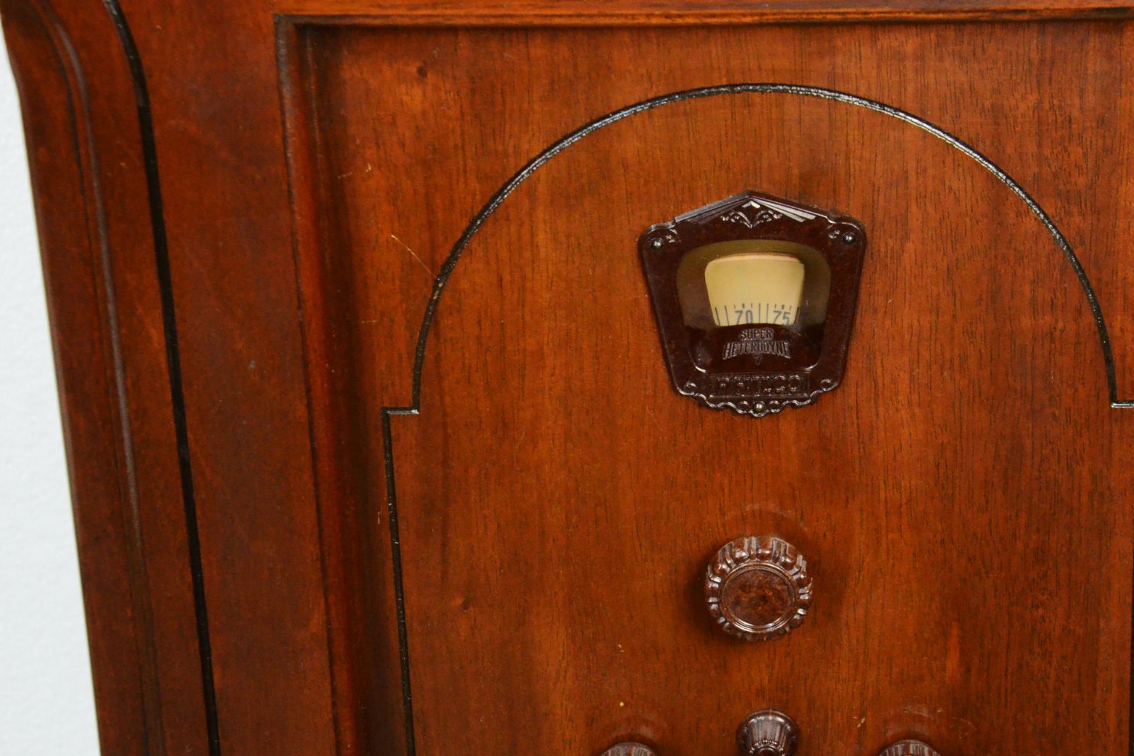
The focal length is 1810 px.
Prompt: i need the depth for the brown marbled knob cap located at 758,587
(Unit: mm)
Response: 807

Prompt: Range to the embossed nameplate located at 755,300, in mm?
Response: 812

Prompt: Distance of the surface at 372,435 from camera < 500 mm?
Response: no

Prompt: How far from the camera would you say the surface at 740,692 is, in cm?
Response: 83.8

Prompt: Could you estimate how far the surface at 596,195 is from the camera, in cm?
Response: 78.7

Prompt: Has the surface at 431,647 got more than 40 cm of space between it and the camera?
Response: yes

